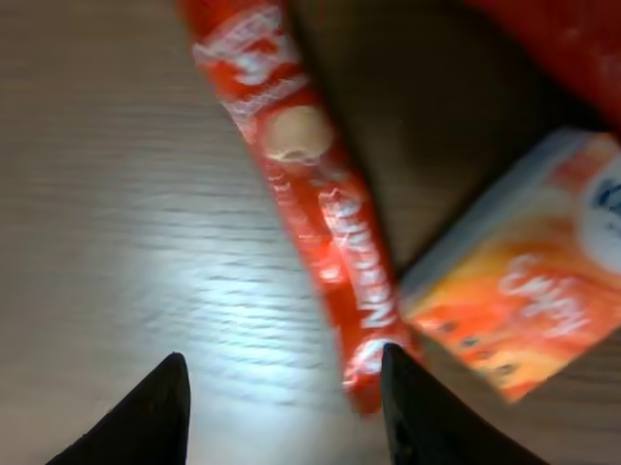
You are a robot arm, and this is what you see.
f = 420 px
ok so pixel (298, 416) and pixel (603, 278), which one is further away from the camera in this shot
Answer in a sentence.
Answer: Pixel (298, 416) is deeper.
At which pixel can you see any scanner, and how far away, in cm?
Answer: No scanner in view, so I can't say.
Any red wrapper in view? Yes or no?
Answer: yes
Point to a red Nescafe stick, then give the depth in cm.
Answer: (311, 167), 13.0 cm
I need the actual distance from pixel (593, 225) to pixel (249, 203), not the on-screen one. Give it in cm. Answer in a sentence.
Answer: It comes to 10.2 cm.
